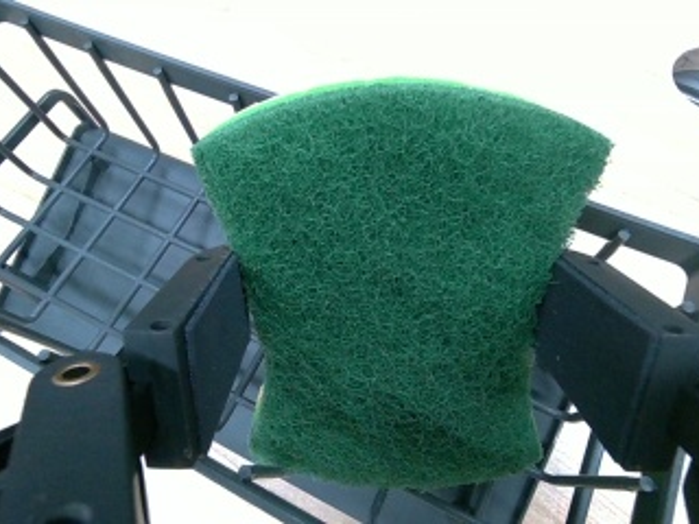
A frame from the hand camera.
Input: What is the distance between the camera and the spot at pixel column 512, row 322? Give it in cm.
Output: 9.0 centimeters
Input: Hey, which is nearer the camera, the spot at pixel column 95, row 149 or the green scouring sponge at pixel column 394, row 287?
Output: the green scouring sponge at pixel column 394, row 287
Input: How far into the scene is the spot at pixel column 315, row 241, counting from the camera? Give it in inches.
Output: 3.3 inches
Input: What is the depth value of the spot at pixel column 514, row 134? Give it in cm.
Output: 7.7 centimeters
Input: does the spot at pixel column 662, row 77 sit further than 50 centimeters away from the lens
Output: no
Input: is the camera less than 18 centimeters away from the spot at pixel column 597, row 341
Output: yes
